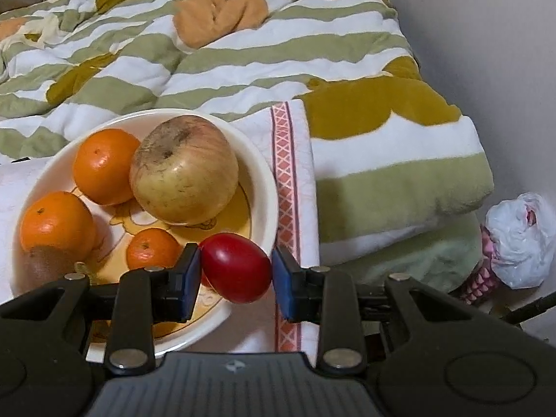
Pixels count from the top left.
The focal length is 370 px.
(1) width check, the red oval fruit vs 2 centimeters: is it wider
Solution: Yes
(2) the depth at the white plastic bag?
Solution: It's roughly 43.4 centimeters from the lens.
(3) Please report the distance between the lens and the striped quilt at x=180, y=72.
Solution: It's 71.4 centimeters away.
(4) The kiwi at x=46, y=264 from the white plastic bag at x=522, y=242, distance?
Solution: It's about 62.1 centimeters.
